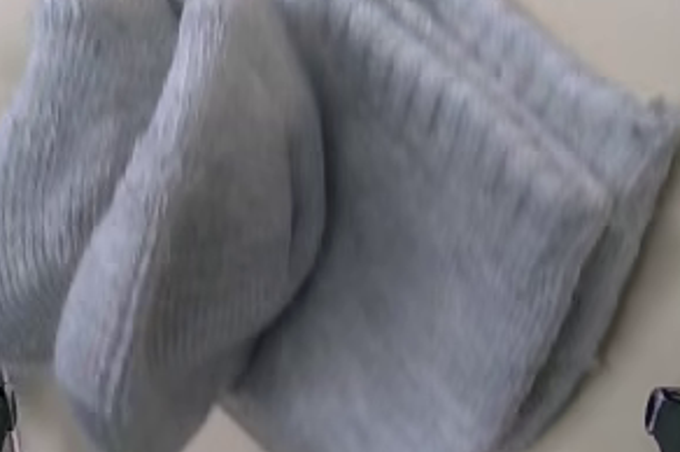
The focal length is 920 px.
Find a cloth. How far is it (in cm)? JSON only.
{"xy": [404, 348], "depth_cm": 12.5}
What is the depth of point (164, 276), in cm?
10.6
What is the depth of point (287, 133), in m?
0.11
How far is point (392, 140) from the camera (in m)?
0.12
